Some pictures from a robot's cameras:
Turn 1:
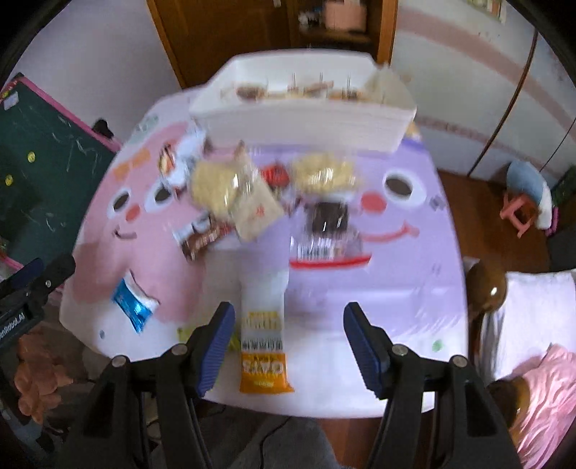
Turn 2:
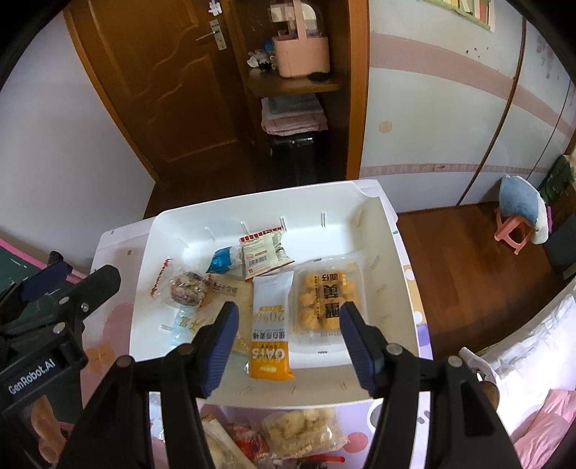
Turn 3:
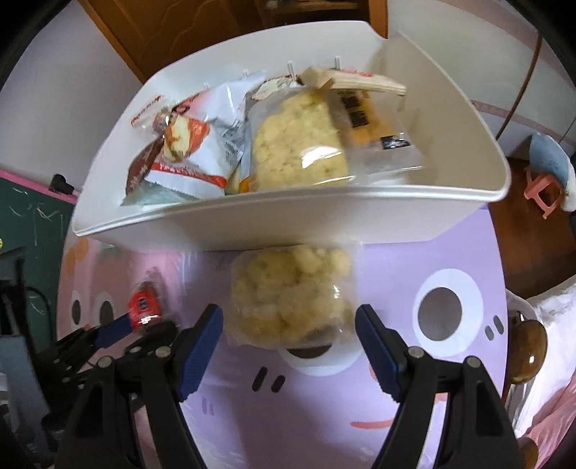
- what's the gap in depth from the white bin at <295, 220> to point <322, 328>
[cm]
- roughly 2.2 centimetres
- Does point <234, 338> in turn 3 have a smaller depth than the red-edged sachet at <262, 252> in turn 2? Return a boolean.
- true
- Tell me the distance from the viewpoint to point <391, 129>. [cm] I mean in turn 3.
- roughly 13.8 centimetres
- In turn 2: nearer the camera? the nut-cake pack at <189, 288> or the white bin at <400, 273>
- the white bin
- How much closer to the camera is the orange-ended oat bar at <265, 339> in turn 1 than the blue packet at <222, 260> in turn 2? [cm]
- 8.9 centimetres
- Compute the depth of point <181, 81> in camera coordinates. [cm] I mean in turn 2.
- roughly 83.5 centimetres
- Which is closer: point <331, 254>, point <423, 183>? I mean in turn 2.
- point <331, 254>
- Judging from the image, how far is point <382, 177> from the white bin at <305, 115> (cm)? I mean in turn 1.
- roughly 13.0 centimetres
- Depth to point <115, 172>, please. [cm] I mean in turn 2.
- roughly 95.8 centimetres
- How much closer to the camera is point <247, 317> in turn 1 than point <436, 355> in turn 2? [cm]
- 54.2 centimetres
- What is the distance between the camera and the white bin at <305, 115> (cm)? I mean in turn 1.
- roughly 23.7 centimetres
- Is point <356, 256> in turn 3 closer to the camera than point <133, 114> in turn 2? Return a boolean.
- true
